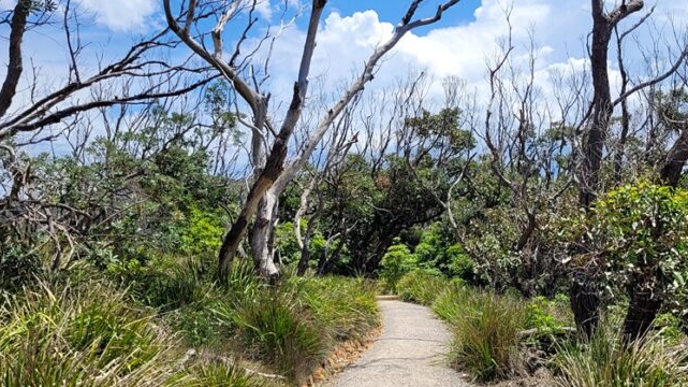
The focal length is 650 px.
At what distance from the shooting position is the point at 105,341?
203 inches

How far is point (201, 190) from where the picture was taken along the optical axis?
1048 centimetres

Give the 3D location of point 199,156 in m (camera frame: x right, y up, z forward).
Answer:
(-2.25, 0.58, 10.38)

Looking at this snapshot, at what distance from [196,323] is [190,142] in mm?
3981

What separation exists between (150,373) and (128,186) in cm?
371

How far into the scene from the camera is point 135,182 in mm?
7992

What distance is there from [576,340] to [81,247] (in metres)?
5.40

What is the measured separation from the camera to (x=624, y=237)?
19.3 ft

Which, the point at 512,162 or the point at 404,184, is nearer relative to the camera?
the point at 512,162

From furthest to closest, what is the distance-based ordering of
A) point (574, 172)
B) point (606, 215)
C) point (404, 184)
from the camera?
point (404, 184)
point (574, 172)
point (606, 215)

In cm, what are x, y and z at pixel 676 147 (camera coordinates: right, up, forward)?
(377, 52, 716)

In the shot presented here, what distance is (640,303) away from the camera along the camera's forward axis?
20.4ft

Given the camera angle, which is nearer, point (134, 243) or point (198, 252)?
point (134, 243)

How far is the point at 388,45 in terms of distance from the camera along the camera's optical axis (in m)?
9.80

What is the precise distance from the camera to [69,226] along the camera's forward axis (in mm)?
6935

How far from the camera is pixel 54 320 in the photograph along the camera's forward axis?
506 centimetres

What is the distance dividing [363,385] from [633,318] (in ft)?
9.66

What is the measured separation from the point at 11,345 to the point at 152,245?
3386mm

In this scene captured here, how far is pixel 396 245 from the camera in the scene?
2167 cm

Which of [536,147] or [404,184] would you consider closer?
[536,147]

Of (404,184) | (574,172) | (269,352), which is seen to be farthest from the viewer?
(404,184)

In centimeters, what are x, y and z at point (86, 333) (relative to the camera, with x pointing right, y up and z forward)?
(-194, -106, 506)

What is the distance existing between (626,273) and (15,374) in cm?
494
